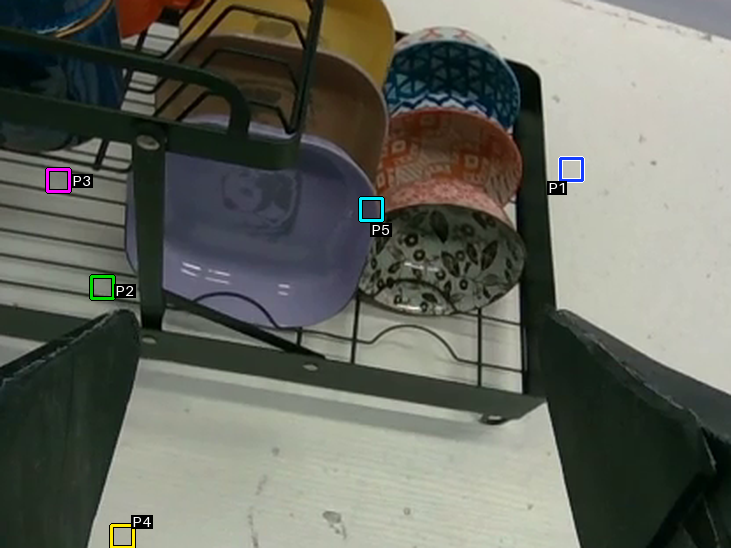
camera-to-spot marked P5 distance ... 0.386 metres
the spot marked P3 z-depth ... 0.479 metres
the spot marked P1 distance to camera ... 0.606 metres
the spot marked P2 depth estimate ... 0.453 metres
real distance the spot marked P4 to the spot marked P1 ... 0.455 metres
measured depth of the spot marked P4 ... 0.400 metres
